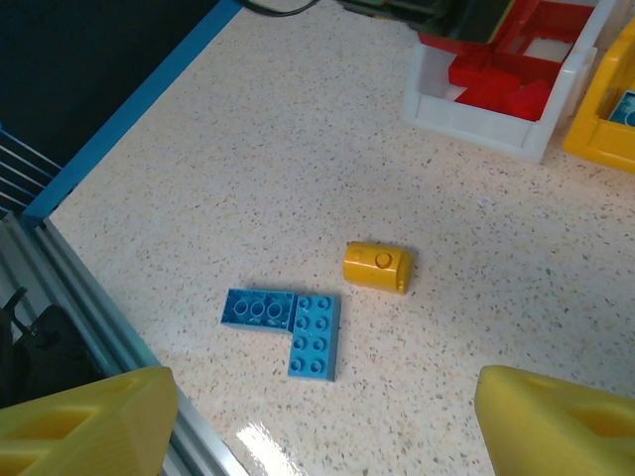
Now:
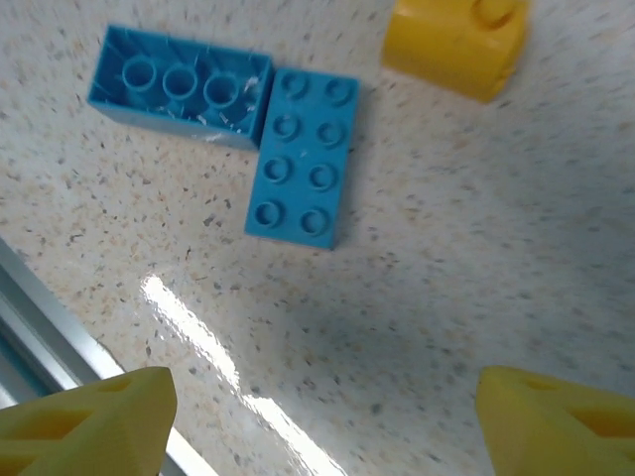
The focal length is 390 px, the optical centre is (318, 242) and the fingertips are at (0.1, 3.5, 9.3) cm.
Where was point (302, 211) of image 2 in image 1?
[311, 362]
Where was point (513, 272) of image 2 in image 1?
[430, 383]
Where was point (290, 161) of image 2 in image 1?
[304, 338]
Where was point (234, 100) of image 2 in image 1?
[280, 313]
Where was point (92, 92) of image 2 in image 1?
[222, 318]
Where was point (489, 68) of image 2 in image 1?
[391, 282]
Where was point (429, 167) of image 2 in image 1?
[379, 331]
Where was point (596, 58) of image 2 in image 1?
[458, 261]
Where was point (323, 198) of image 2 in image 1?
[321, 354]
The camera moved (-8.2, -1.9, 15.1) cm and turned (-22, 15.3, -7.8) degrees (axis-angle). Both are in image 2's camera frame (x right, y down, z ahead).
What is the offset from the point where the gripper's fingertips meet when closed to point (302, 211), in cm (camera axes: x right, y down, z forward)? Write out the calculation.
In image 1: (311, 362)
Lens distortion: small
With the camera's turn undone = (311, 362) rotated by (22, -15.3, 7.8) degrees = (199, 201)
Parallax in x = 199 - 302 = -103 px
Pixels from centre = 199 - 318 = -119 px
Depth = (focal length * move right - pixels from centre * move ahead) / parallax = (390 * (-8.2) - (-119) * 15.1) / (-103) = (-3198 - (-1796.9)) / (-103) = -1401.1 / (-103) = 13.6 cm
Right of the camera = (x - centre x) * depth / focal length = (302 - 318) * 13.6 / 390 = -0.6 cm
Down from the camera = (y - centre y) * depth / focal length = (211 - 242) * 13.6 / 390 = -1.1 cm
From the fingertips = (right, down, depth) - fingertips = (-0.6, -1.1, 13.6) - (0.1, 3.5, 9.3) = (-0.7, -4.6, 4.3) cm
Between the fingers? no
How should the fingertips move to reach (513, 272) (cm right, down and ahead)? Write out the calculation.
In image 1: (430, 383)
Lens distortion: small
With the camera's turn undone = (430, 383) rotated by (22, -15.3, 7.8) degrees = (310, 231)
Parallax in x = 310 - 513 = -203 px
Pixels from centre = 310 - 318 = -8 px
Depth = (focal length * move right - pixels from centre * move ahead) / parallax = (390 * (-8.2) - (-8) * 15.1) / (-203) = (-3198 - (-120.8)) / (-203) = -3077.2 / (-203) = 15.2 cm
Right of the camera = (x - centre x) * depth / focal length = (513 - 318) * 15.2 / 390 = 7.6 cm
Down from the camera = (y - centre y) * depth / focal length = (272 - 242) * 15.2 / 390 = 1.2 cm
From the fingertips = (right, down, depth) - fingertips = (7.6, 1.2, 15.2) - (0.1, 3.5, 9.3) = (7.5, -2.3, 5.9) cm
Between the fingers? no
